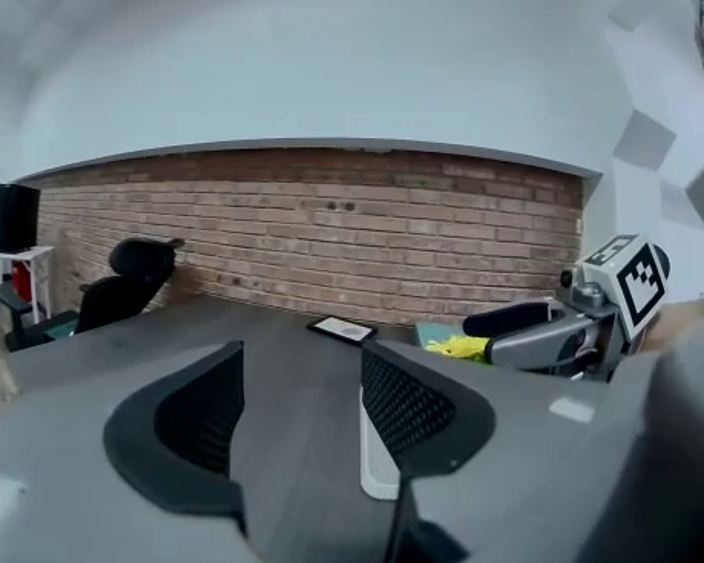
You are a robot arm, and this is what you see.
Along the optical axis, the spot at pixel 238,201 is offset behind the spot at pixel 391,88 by 0.212 meters.
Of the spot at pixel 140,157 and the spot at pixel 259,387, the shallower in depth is the spot at pixel 259,387.
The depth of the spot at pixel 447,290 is 0.888 meters.
